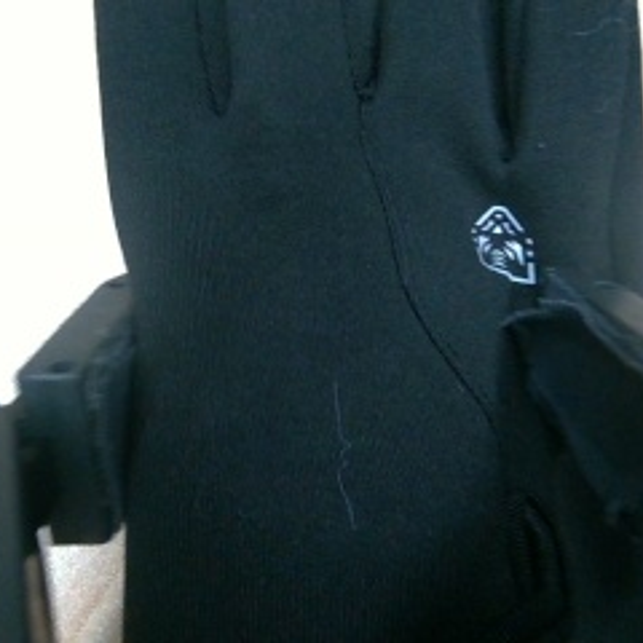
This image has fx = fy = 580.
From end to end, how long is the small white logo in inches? 0.6
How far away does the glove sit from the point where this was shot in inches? 3.6
